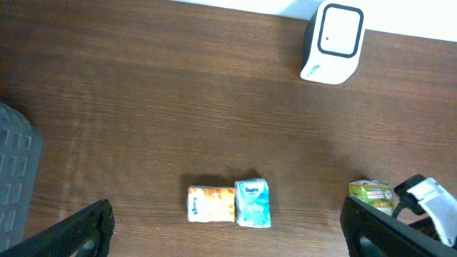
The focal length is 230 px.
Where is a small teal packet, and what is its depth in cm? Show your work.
Pixel: (251, 188)
Edge pixels: (251, 179), (254, 227)
Span in pixels = sqrt((254 - 251)**2 + (227 - 179)**2) = 48 px
Physical span ~ 7.3 cm
Distance from the camera = focal length * physical span / span in pixels = 230 * 7.3 / 48 = 35.0 cm
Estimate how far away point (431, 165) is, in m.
0.448
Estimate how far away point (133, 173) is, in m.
0.389
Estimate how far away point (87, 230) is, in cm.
8.1
